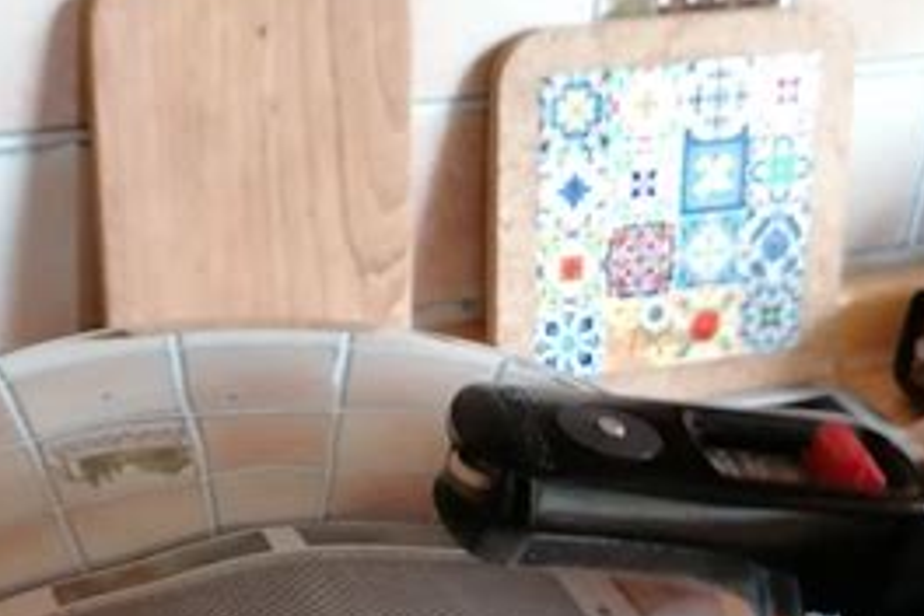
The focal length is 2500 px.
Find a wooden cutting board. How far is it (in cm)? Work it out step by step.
Position in the image: (673, 201)
Opposite edges: (614, 383), (733, 12)
Size in the image = sqrt((733 - 614)**2 + (383 - 12)**2) = 390 px
Actual size ~ 15.2 cm
Depth = focal length * actual size / size in the image = 2500 * 15.2 / 390 = 97.4 cm
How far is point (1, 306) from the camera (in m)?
0.930
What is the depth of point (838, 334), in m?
1.043
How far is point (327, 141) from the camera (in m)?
0.917
